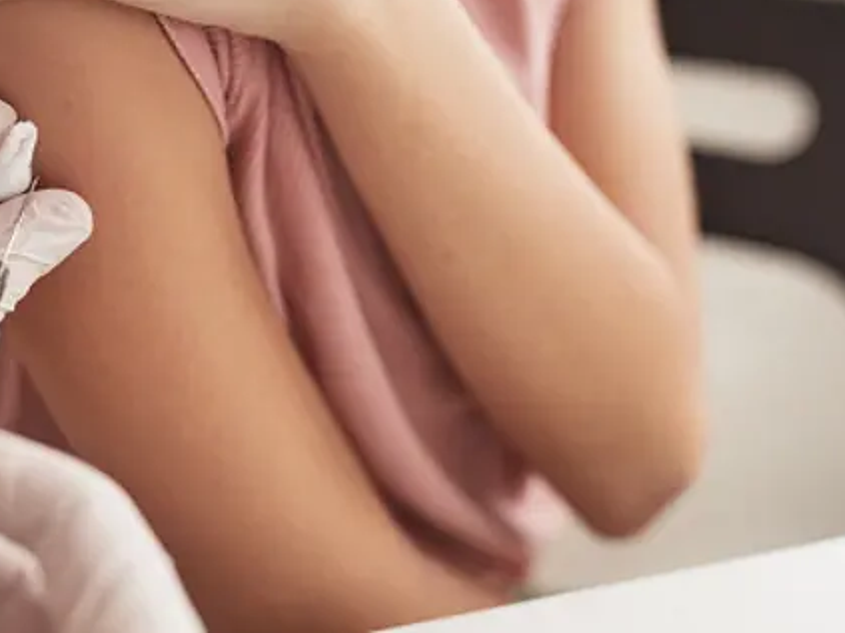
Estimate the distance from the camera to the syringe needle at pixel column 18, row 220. Around 54.5 cm
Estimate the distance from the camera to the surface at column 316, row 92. Around 58.2 cm
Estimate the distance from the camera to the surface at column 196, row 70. Around 56.0 cm
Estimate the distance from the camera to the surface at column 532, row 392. Around 63.3 cm
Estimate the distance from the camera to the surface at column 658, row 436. Around 66.3 cm
